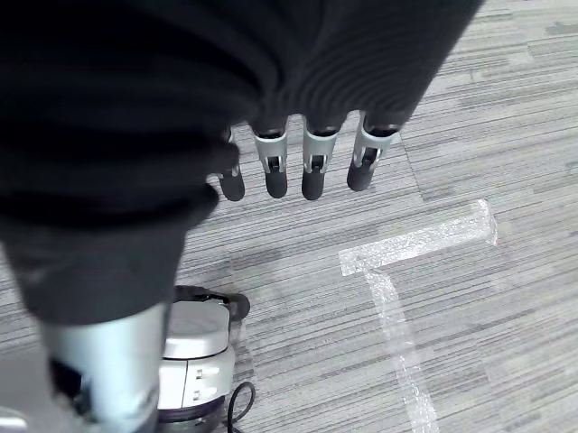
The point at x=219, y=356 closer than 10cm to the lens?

nope

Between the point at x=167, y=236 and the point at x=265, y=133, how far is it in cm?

8.5cm

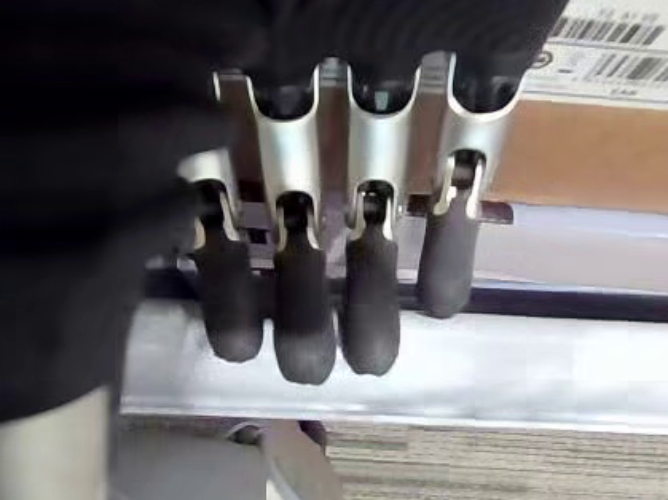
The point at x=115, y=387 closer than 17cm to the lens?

yep

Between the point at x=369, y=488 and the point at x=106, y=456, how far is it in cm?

58.1cm

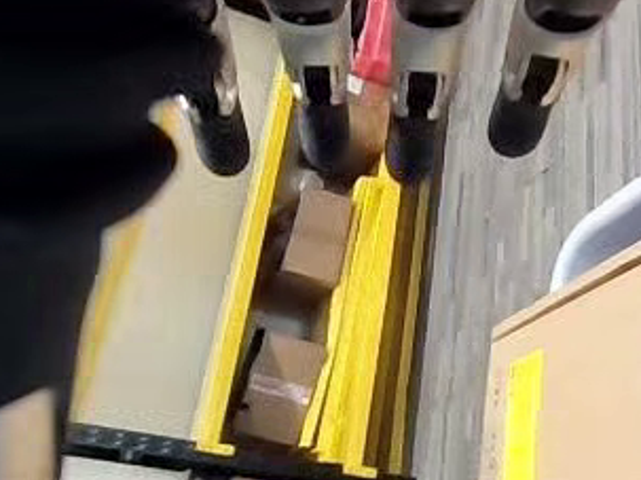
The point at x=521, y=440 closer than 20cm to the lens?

nope

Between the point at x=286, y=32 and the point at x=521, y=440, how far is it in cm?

24.2cm

